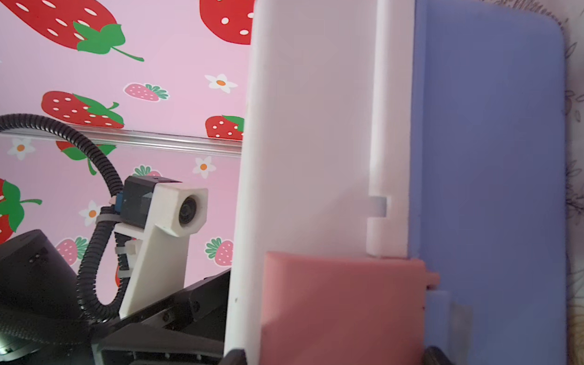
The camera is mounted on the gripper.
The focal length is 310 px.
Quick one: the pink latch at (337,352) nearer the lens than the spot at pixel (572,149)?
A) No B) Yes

B

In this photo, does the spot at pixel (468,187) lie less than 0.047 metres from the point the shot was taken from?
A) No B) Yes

A

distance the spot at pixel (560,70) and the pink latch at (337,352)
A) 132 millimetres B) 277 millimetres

A

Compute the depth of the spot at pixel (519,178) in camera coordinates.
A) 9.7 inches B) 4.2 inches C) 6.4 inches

B

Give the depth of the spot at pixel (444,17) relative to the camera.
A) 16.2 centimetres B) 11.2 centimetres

B

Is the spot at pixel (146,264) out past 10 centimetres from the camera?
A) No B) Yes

B

